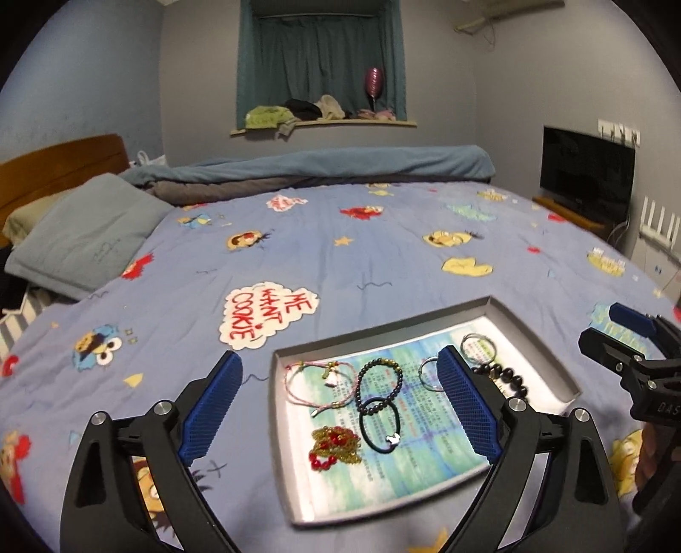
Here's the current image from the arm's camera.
Of the point at x=246, y=188 and the point at x=275, y=59, the one sitting further away is the point at x=275, y=59.
Along the camera's viewing axis, the point at x=423, y=92 is 71.4 in out.
In camera coordinates, the point at x=379, y=248 has a depth of 21.3 in.
